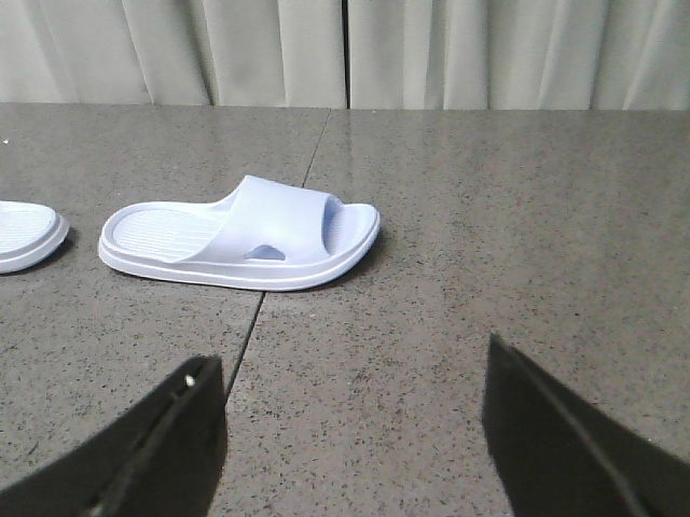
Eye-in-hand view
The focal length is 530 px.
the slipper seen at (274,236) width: 95 mm.
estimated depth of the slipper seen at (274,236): 417 mm.
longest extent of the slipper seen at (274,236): 229 mm.
